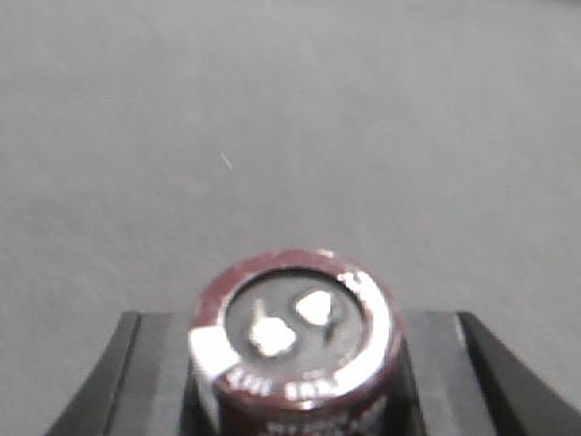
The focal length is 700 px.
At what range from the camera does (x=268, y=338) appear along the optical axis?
100mm

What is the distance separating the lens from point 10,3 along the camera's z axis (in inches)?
23.18

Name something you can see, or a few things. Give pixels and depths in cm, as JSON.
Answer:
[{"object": "gray felt tabletop", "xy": [56, 138], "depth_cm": 46.4}, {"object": "cylindrical capacitor", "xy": [294, 352], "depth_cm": 9.8}]

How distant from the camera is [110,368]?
9.9 cm

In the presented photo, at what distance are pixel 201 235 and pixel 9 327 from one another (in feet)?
0.379

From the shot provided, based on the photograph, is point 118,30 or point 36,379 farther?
point 118,30

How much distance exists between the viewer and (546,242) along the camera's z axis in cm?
46.2

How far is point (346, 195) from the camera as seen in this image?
467mm

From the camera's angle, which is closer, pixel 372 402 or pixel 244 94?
pixel 372 402

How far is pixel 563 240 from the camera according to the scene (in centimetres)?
46.7

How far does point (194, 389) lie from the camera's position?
0.095 m

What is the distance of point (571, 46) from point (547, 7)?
0.082 m

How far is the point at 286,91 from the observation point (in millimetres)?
554

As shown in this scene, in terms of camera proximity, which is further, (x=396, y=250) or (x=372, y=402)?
(x=396, y=250)

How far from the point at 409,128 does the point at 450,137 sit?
0.032 metres

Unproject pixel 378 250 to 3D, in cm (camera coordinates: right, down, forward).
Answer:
(5.3, 2.0, 43.2)

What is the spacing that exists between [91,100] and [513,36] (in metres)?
0.419

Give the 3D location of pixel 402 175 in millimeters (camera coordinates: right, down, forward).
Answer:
(78, -29, 493)
